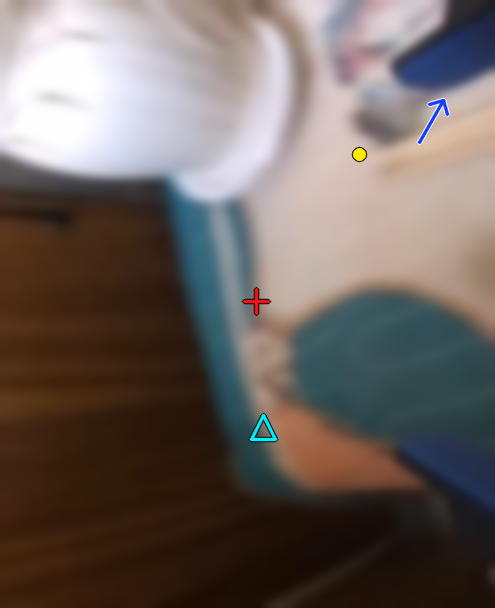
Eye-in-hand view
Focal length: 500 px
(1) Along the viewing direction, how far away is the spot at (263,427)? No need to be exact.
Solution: Roughly 0.24m.
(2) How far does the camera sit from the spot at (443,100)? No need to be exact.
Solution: Roughly 0.17m.
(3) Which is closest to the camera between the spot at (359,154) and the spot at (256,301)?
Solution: The spot at (359,154).
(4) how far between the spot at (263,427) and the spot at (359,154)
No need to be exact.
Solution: Roughly 0.14m.
